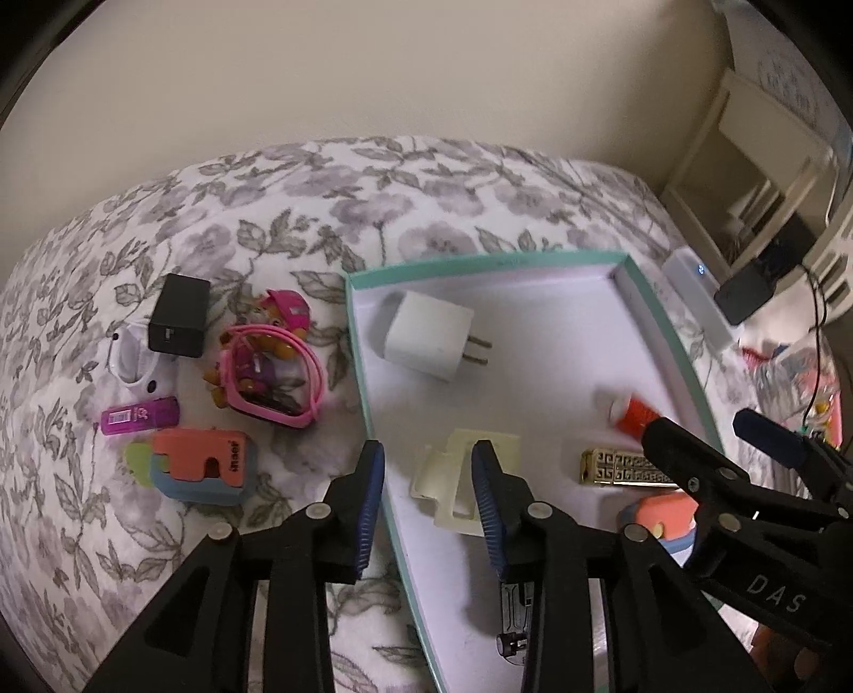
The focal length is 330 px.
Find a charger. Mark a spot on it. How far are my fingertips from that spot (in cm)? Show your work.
Where the fingertips would meet: pixel (424, 451), depth ~ 13.1 cm
Charger: pixel (427, 338), depth ~ 17.7 cm
Forward = object depth - fingertip depth = 17.7 - 13.1 = 4.6 cm
Right of the fingertips ~ 0.2 cm
Down from the fingertips ~ -5.0 cm
Straight-line distance = sqrt(forward**2 + right**2 + down**2) = sqrt(4.6**2 + 0.2**2 + (-5.0)**2) = 6.8 cm
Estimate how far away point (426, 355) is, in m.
0.176
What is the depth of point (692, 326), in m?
0.245
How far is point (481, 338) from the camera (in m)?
0.210
